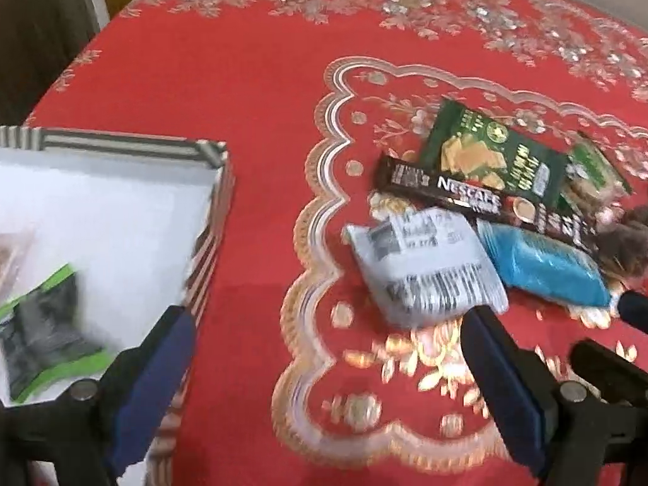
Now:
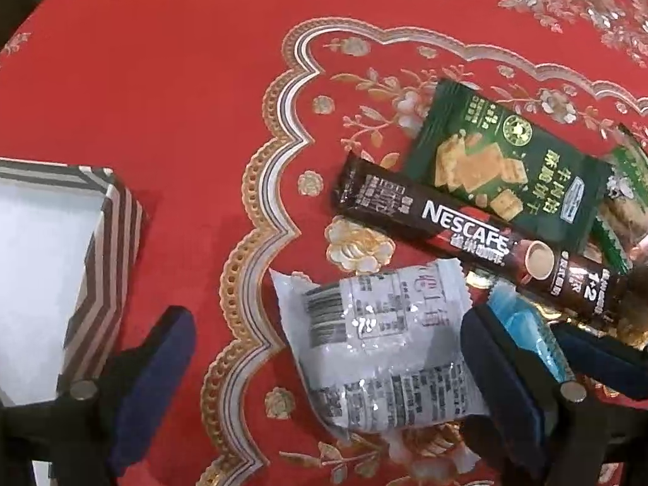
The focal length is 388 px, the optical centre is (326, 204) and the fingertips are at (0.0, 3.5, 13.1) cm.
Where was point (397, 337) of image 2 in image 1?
[430, 251]
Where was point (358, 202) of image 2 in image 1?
[393, 180]
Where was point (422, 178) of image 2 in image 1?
[433, 165]
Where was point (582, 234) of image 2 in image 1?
[551, 203]
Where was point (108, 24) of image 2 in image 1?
[176, 50]
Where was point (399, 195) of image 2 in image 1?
[420, 175]
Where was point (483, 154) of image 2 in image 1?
[473, 148]
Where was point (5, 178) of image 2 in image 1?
[110, 153]
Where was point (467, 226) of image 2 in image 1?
[469, 190]
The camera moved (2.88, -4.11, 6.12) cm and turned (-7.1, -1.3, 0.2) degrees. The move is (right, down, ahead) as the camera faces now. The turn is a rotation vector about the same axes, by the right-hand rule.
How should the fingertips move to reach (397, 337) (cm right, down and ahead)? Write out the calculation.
In image 1: (430, 251)
Lens distortion: small
With the camera's turn undone = (430, 251) rotated by (7.1, 1.3, -0.2) degrees = (439, 202)
Parallax in y = 202 - 337 = -135 px
Pixels from centre = 202 - 204 = -2 px
Depth = (focal length × move down - pixels from centre × move ahead) / parallax = (388 × (-4.11) - (-2) × 6.12) / (-135) = (-1594.68 - (-12.24)) / (-135) = -1582.44 / (-135) = 11.7 cm
Right of the camera ≈ 2.3 cm
Down from the camera ≈ 4.2 cm
Offset = (right, down, depth) - fingertips = (2.3, 4.2, 11.7) - (0.0, 3.5, 13.1) = (2.3, 0.7, -1.4) cm
Between the fingers? maybe
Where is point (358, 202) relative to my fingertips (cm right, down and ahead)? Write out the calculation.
In image 1: (393, 180)
Lens distortion: small
With the camera's turn undone = (393, 180) rotated by (7.1, 1.3, -0.2) degrees = (403, 131)
Parallax in y = 131 - 202 = -71 px
Pixels from centre = 131 - 204 = -73 px
Depth = (focal length × move down - pixels from centre × move ahead) / parallax = (388 × (-4.11) - (-73) × 6.12) / (-71) = (-1594.68 - (-446.76)) / (-71) = -1147.92 / (-71) = 16.2 cm
Right of the camera = (x - centre x) × depth / focal length = (358 - 326) × 16.2 / 388 = 1.3 cm
Down from the camera = (y - centre y) × depth / focal length = (202 - 204) × 16.2 / 388 = -0.1 cm
Offset = (right, down, depth) - fingertips = (1.3, -0.1, 16.2) - (0.0, 3.5, 13.1) = (1.3, -3.6, 3.1) cm
Between the fingers? no
